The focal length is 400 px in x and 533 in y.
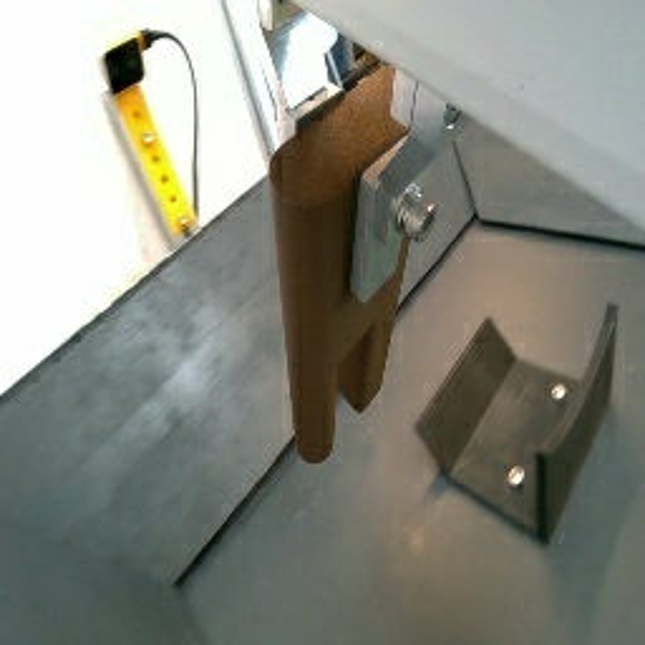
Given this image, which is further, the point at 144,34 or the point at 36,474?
the point at 144,34

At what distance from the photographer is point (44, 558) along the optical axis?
318 mm

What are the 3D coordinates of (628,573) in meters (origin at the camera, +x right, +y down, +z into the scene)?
(0.200, 0.119, 0.250)

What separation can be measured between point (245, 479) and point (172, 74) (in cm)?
38.8

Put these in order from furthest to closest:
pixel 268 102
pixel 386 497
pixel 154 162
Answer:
pixel 268 102
pixel 154 162
pixel 386 497

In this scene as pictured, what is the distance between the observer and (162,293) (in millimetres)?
425

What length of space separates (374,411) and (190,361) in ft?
0.64

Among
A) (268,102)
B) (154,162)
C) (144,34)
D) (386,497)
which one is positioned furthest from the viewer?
(268,102)

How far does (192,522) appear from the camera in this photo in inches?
14.48

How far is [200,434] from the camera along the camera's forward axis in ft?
1.28

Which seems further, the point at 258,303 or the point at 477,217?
the point at 477,217

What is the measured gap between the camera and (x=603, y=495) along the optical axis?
28.3 centimetres

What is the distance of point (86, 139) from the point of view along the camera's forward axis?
476mm

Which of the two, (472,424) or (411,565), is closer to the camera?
(411,565)

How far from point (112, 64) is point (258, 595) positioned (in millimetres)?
414

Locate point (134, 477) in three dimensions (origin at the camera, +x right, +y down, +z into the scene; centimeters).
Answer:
(-16.9, 10.7, 36.8)

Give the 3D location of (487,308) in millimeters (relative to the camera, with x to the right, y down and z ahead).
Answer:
(194, -14, 443)

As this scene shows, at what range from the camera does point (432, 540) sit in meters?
0.31

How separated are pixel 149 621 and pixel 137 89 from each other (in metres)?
0.40

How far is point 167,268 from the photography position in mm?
436

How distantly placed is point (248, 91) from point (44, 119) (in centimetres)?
24.9

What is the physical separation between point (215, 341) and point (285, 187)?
31.8 cm

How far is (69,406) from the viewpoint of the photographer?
374 millimetres
